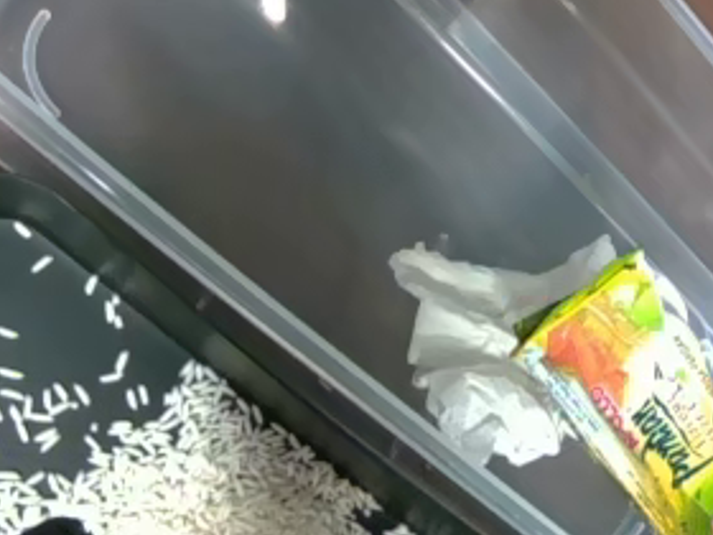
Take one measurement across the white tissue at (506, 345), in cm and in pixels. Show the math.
Actual span ~ 6.3 cm
Opposite edges: (503, 270), (511, 458)
Apparent span = sqrt((511 - 503)**2 + (458 - 270)**2) = 188 px
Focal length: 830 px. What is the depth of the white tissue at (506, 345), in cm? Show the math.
Distance from the camera = focal length * actual span / apparent span = 830 * 6.3 / 188 = 27.8 cm
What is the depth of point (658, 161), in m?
0.314
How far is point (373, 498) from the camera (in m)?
0.286
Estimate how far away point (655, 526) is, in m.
0.299
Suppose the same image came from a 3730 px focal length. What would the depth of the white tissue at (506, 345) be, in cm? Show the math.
Distance from the camera = focal length * actual span / apparent span = 3730 * 6.3 / 188 = 125.0 cm
